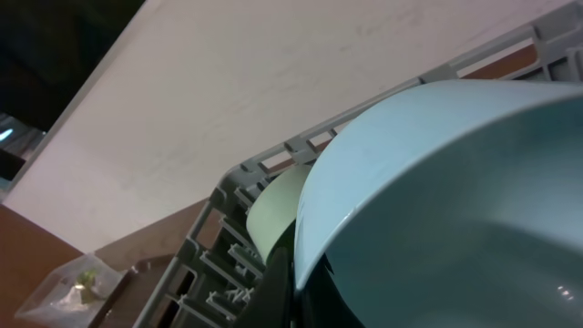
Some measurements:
In this picture, how far from the camera is the spot at pixel [215, 259]?
38.2 cm
What's the camera's distance to the spot at pixel [197, 228]?
41.1 cm
Depth comparison between the spot at pixel [36, 73] and the spot at pixel [552, 193]: which is farther?
The spot at pixel [36, 73]
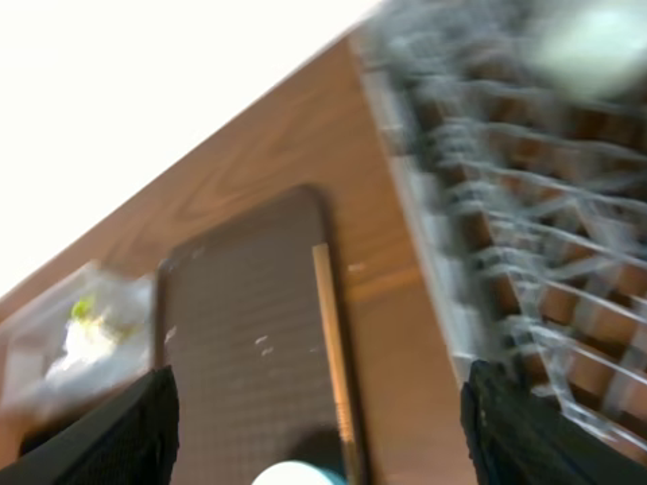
In this picture, how far from the camera is the spot at pixel [436, 227]?
33.5 cm
What's the camera's distance to the spot at pixel [351, 396]?
42.3 cm
Depth comparison between the spot at pixel [206, 449] and the spot at pixel [69, 446]: which is farther?
The spot at pixel [206, 449]
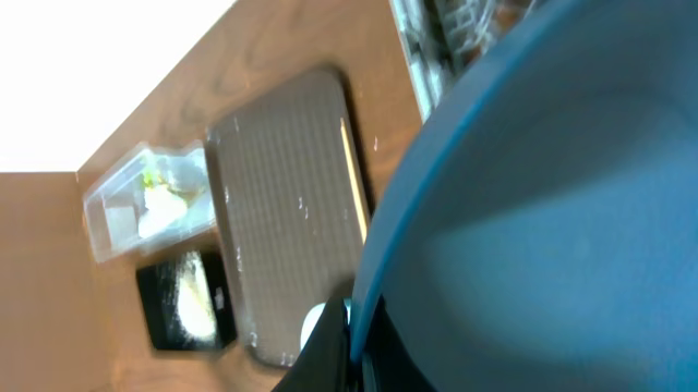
In this picture, how far from the camera is the spot at pixel [656, 319]?
13.7 cm
What's the camera's distance to the spot at pixel [357, 172]?
43.4 cm
Depth comparison between the spot at pixel [449, 296] and the spot at pixel [157, 106]: which is farther?
The spot at pixel [157, 106]
